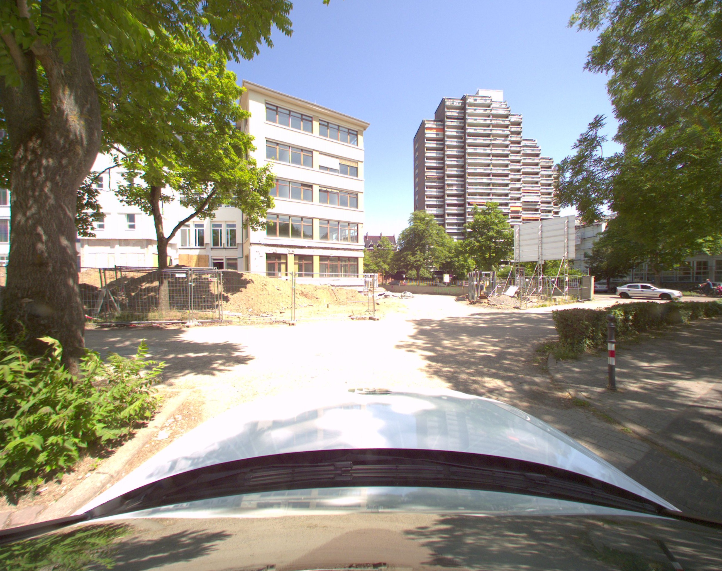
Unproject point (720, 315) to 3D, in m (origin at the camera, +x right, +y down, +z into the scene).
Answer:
(14.46, 1.28, 11.01)

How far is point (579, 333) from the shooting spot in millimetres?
5843

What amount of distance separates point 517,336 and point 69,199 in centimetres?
922

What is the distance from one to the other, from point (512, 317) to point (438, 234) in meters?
33.8

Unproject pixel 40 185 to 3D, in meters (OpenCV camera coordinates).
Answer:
(-3.17, -0.95, 2.63)

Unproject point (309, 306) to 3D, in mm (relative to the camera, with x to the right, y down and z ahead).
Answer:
(-3655, 1425, 17413)

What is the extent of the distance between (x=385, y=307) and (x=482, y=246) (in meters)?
21.9

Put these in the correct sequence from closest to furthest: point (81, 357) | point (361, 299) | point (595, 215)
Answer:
point (81, 357)
point (595, 215)
point (361, 299)

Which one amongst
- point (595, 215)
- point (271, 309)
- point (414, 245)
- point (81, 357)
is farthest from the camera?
point (414, 245)

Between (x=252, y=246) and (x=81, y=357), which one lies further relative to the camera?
(x=252, y=246)

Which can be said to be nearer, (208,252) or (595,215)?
(595,215)

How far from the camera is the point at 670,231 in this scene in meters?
9.37

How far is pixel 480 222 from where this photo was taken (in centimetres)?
3244

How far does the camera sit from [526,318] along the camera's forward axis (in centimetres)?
1211

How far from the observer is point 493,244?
30.7 meters

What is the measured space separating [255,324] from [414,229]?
34785mm

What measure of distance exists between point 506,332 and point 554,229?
1961cm

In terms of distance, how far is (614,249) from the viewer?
125ft

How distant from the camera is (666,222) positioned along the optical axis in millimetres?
9469

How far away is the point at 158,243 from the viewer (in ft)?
34.1

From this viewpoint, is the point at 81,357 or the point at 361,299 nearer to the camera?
the point at 81,357

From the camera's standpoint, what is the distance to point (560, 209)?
8.41 metres

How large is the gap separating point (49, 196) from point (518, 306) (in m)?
19.0
